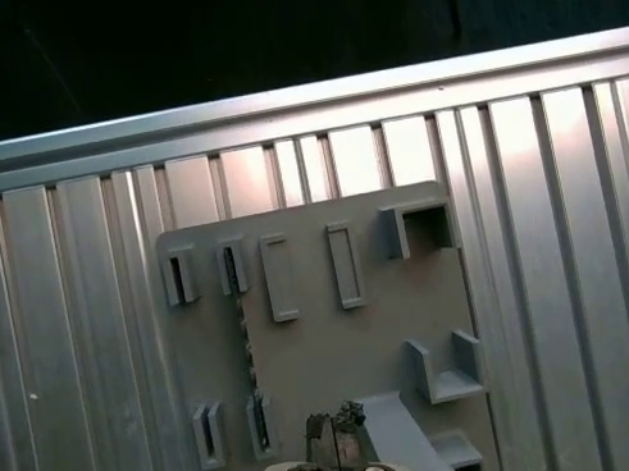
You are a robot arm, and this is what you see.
- Range to the flat grey plastic holder plate near <336, 348>, in cm? Return JSON.
- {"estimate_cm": 35.8}
- Depth check: which is nearer the camera, the spot at <336, 192> or the spot at <477, 4>? Return JSON.
- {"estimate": "spot at <336, 192>"}
- how far the spot at <469, 97> from the spot at <390, 202>
Give it in cm. Return JSON.
- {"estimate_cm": 9.8}
- Between the spot at <9, 54> and the spot at <255, 343>, what's closest to the camera? Return JSON.
- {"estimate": "spot at <255, 343>"}
- What's the range from the camera to the ribbed silver aluminium counter near <41, 329>, in cm? Return JSON.
- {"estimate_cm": 35.4}
- Estimate, in the real 3D scene, the distance from the spot at <255, 343> to the flat grey plastic holder plate near <336, 348>. Give it in cm. Return JSON.
- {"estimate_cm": 5.6}
- Tell me the distance between the camera and the spot at <469, 97>. Give it in cm. Return JSON.
- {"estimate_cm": 37.1}
- what depth is the spot at <318, 375> at
Give it in cm. Return JSON.
- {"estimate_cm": 35.8}
